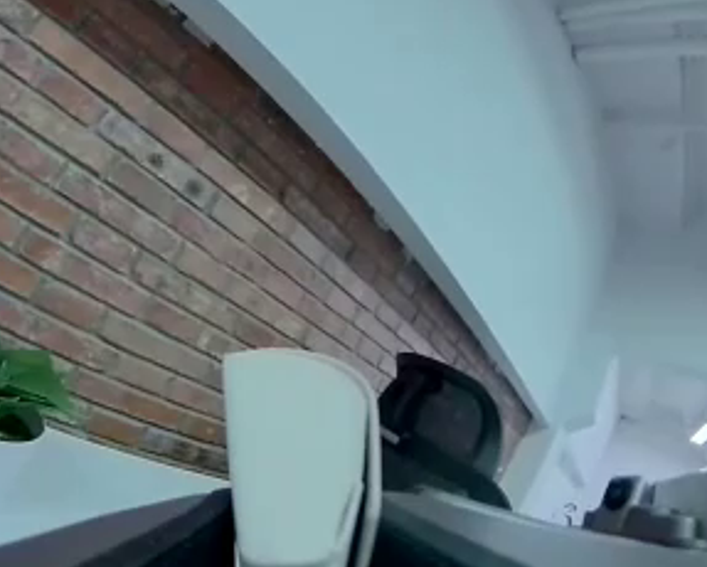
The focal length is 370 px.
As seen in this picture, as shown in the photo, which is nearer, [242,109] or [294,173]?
[242,109]

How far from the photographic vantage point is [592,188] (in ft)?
6.452

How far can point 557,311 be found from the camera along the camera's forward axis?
185.3 cm

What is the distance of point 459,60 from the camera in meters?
0.938

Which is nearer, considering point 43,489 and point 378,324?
point 43,489

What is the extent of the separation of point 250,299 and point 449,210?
575 mm

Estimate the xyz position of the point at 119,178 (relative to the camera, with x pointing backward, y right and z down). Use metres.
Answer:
(-0.551, -0.394, -0.187)

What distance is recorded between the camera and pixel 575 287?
2002 mm

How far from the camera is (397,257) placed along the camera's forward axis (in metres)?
1.088

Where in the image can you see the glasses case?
(296, 469)

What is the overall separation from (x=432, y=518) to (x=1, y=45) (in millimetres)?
768

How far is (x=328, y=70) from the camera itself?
0.658 metres

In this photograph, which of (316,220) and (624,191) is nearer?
(316,220)

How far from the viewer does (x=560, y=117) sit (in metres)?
1.495

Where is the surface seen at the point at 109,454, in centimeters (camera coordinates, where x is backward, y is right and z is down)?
(-45.9, -36.8, 26.3)

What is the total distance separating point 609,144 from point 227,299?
102.02 inches

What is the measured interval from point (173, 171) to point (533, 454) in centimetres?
262.7

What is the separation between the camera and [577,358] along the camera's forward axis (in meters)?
2.415
